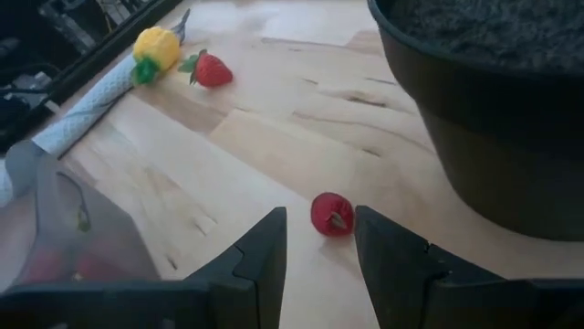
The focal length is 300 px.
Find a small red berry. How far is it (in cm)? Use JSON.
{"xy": [331, 210], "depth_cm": 14.8}
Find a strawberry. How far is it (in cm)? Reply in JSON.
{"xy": [212, 73], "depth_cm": 28.3}
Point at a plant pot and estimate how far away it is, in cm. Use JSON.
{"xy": [504, 114], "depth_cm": 6.7}
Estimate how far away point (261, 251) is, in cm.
7.0
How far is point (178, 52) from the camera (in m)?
0.37
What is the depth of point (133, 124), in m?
0.32
